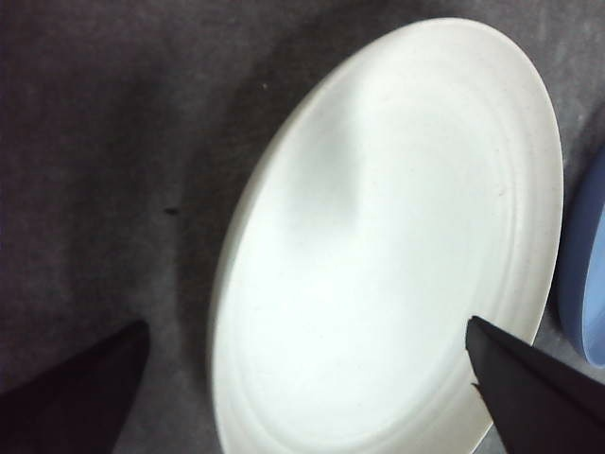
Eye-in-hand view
Query: Of the two, point <546, 17> and point <95, 170>, which is closest to the camera? Answer in a sentence.
Result: Of point <95, 170> and point <546, 17>, the one nearer the lens is point <95, 170>.
Query: Of the two, point <336, 335> and point <64, 114>, which is closest to the camera? Answer in a sentence.
Result: Of point <64, 114> and point <336, 335>, the one nearer the lens is point <64, 114>.
Query: Of the two, point <317, 340> and point <8, 345>, which is closest to the camera? Answer in a sentence.
Result: Of point <8, 345> and point <317, 340>, the one nearer the lens is point <8, 345>.
Query: Compute the depth of point <191, 76> in camera coordinates. Measure in cm. Roughly is fine. Answer in a sentence.
Result: From the lens, point <191, 76> is about 12 centimetres away.
Query: How far is point <546, 17> to point <8, 345> in cm? Roughly is fine. Answer in a sentence.
Result: Point <546, 17> and point <8, 345> sit about 27 centimetres from each other.
